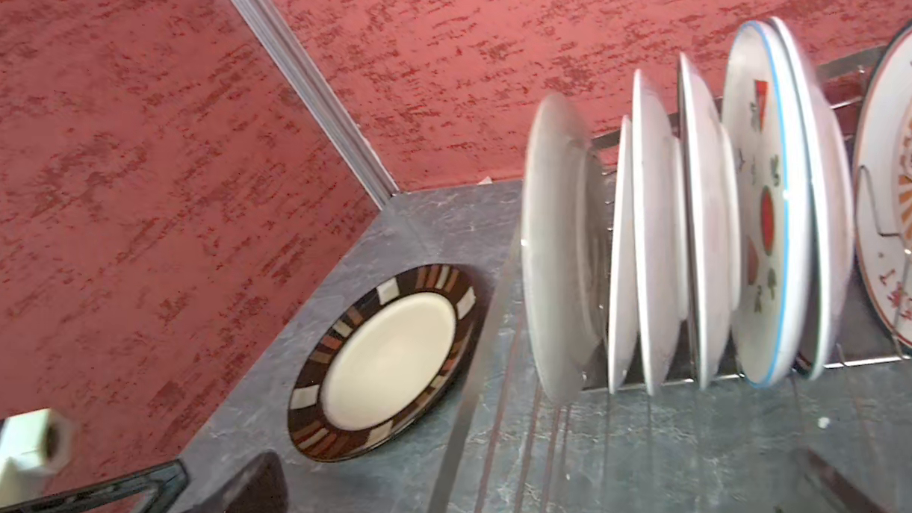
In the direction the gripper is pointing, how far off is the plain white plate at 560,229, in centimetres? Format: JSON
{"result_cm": 18.5}
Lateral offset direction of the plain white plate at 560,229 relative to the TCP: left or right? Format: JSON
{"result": "right"}
